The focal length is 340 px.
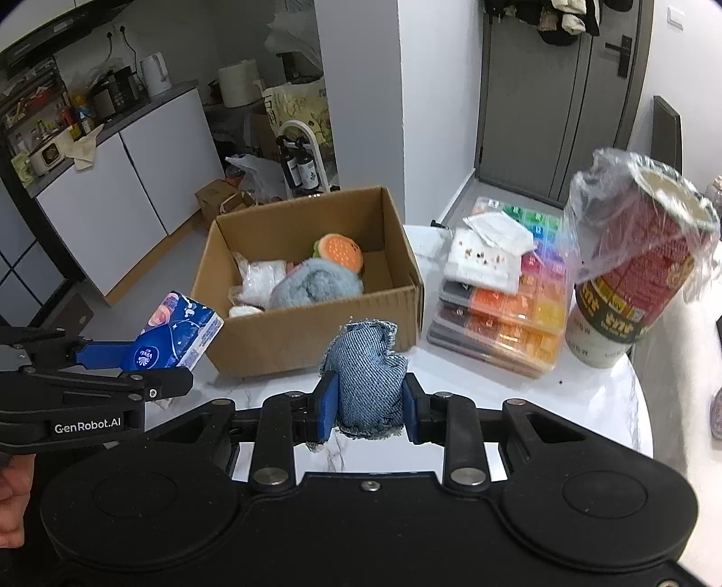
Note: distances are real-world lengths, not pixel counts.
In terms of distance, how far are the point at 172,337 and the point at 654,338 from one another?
1.072m

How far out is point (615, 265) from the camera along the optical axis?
204 mm

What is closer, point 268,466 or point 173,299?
point 268,466

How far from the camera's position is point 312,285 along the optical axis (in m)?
0.306

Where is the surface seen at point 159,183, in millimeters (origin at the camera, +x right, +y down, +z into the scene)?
(-1064, -579, 1385)

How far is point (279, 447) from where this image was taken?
6.7 cm

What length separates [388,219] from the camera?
36.6cm

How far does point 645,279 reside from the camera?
8.26 inches

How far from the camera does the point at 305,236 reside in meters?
0.391

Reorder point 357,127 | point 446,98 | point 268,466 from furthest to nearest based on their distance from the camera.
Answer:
point 446,98
point 357,127
point 268,466

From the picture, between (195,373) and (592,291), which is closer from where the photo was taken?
(592,291)

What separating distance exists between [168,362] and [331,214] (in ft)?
0.827

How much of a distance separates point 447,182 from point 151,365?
145.1cm

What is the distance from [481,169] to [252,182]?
1.259 m

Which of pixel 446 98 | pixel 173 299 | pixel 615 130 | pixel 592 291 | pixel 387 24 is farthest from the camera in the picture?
pixel 615 130

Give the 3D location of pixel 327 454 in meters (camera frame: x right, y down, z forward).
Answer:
(-0.039, 0.141, 0.278)

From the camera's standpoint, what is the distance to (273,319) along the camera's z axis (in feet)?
0.857

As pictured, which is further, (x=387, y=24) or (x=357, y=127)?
(x=357, y=127)

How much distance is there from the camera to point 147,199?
1.359 m

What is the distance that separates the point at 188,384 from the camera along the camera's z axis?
0.591 feet

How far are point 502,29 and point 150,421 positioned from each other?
182.9 centimetres

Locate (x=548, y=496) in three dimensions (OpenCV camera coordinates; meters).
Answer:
(0.032, 0.035, 0.046)

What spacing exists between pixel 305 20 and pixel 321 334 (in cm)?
103.6
